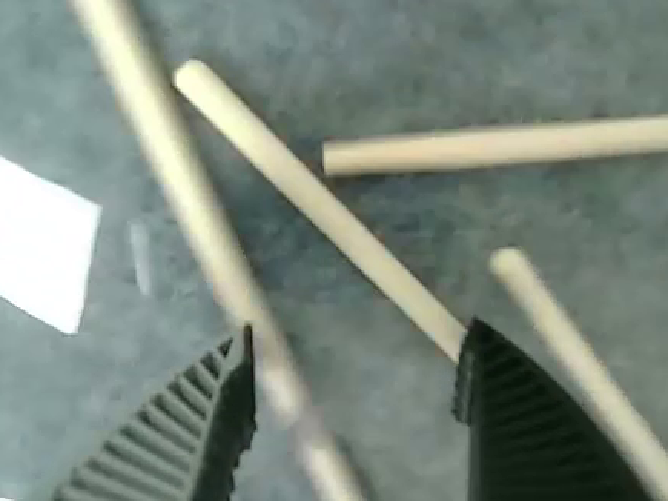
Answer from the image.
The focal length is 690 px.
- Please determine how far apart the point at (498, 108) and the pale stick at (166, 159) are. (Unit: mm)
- About 55 mm
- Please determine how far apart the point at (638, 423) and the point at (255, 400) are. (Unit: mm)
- About 76 mm
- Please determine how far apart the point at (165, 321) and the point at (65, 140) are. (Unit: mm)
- About 36 mm
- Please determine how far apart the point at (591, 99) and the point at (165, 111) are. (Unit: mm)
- About 70 mm
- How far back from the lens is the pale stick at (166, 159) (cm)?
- About 11.1 cm
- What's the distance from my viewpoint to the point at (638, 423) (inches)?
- About 5.5 in
